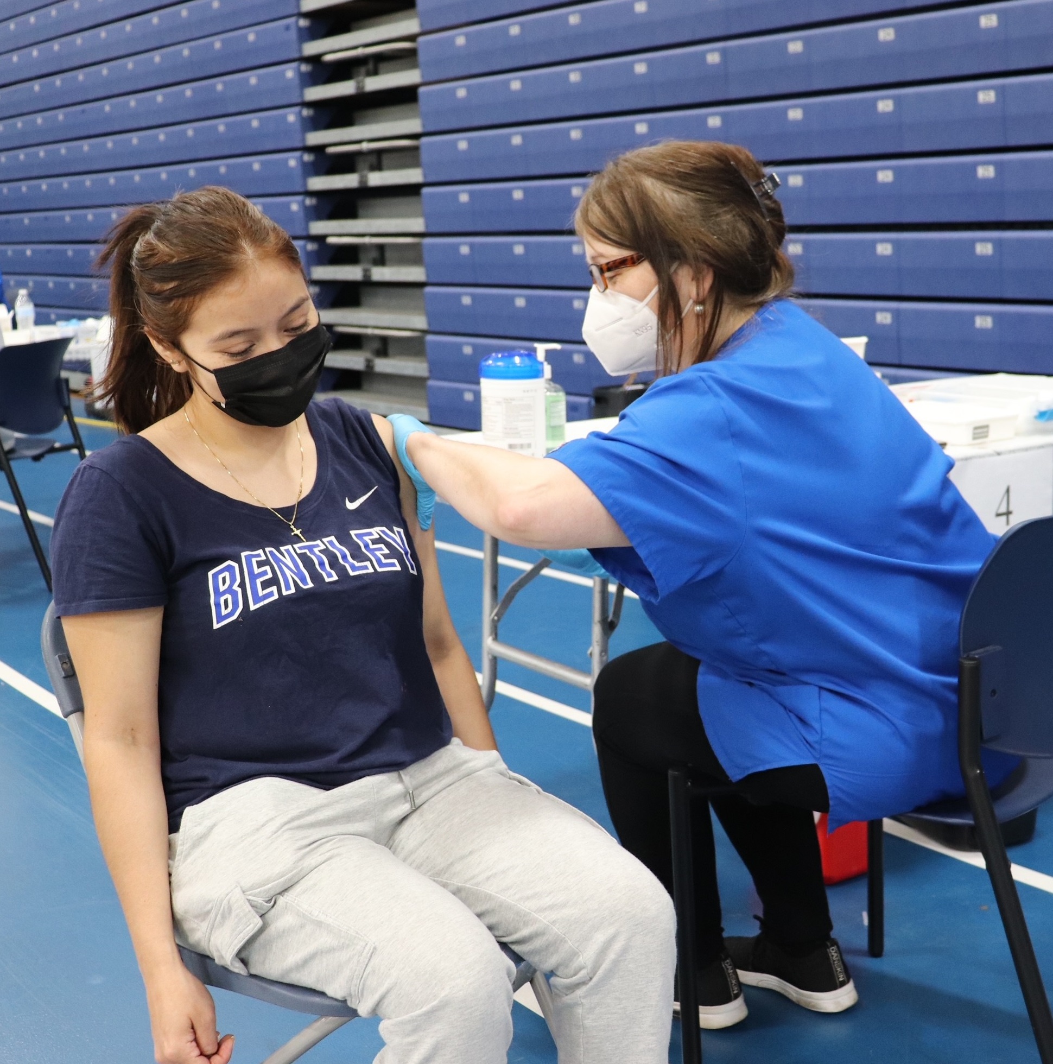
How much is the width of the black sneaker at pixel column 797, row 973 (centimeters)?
8.4
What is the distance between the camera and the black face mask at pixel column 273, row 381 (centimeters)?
178.0
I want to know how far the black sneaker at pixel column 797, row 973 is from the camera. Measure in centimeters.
217.1
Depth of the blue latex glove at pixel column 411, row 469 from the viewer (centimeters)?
189.5
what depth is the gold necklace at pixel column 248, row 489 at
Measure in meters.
1.786
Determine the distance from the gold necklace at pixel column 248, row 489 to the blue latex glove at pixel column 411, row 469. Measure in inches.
7.4
